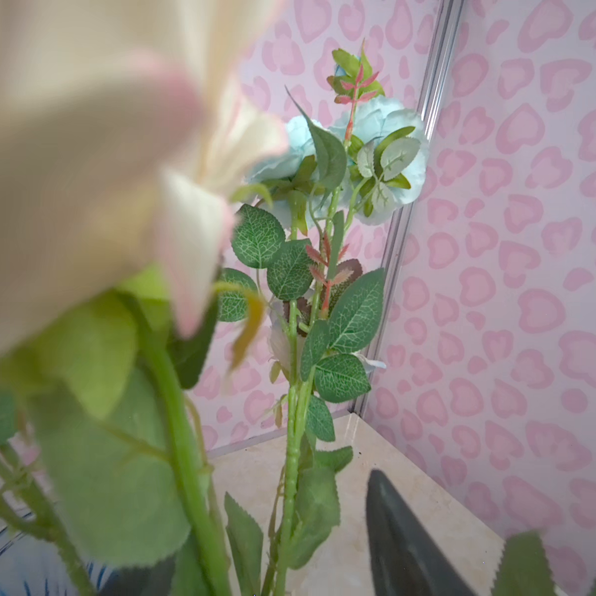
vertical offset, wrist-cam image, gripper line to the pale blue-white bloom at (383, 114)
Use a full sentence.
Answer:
Viewed through the wrist-mounted camera, the pale blue-white bloom at (383, 114) is displaced vertically from the gripper's boresight by 8.9 centimeters up.
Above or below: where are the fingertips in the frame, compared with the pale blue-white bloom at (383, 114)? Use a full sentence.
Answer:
In the frame, the fingertips are below the pale blue-white bloom at (383, 114).
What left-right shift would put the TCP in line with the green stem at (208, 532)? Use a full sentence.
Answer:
The left-right offset of the green stem at (208, 532) with respect to the end effector is 1.8 centimeters to the left.
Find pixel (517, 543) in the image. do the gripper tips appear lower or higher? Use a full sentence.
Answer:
The gripper tips are higher in the image.
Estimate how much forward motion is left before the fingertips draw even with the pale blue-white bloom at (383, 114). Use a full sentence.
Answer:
In the pointing direction, the distance still to close between the jaws and the pale blue-white bloom at (383, 114) is 19.1 centimeters.
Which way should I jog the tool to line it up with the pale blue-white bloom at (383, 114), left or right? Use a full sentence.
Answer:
To bring the tool in line with the pale blue-white bloom at (383, 114), nudge it right.
